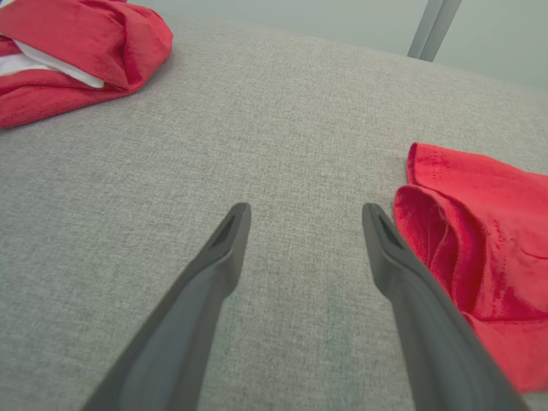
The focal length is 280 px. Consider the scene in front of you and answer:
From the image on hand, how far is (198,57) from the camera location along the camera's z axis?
0.876 ft

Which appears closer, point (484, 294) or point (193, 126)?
point (484, 294)

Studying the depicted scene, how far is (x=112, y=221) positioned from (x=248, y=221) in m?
0.09

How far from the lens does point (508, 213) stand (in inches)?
5.68

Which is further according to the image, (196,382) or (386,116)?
(386,116)

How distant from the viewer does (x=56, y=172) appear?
168mm

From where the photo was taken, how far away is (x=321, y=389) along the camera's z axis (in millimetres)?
116

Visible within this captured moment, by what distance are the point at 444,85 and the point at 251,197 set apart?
0.868 feet

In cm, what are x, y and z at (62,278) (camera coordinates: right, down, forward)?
(-9.7, 3.4, 13.4)

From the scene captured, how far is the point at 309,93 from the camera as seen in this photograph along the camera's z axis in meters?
0.24

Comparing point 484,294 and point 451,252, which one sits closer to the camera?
point 484,294

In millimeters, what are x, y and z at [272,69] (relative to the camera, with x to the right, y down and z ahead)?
(-2, -129, 261)

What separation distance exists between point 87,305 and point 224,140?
0.389 feet

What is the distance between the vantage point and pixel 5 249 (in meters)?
0.14

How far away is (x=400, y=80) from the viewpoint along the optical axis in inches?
10.92

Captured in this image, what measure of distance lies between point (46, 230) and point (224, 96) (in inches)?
5.81

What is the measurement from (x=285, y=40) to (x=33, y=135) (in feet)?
0.88

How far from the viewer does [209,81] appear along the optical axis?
23.9cm

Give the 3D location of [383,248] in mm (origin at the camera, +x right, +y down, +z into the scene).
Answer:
(33, 13, 81)

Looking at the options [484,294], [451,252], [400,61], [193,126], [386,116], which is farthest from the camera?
[400,61]

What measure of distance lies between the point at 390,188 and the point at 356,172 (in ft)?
0.08

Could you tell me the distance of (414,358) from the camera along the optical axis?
63 millimetres

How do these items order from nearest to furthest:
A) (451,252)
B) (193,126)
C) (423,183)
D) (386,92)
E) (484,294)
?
(484,294)
(451,252)
(423,183)
(193,126)
(386,92)
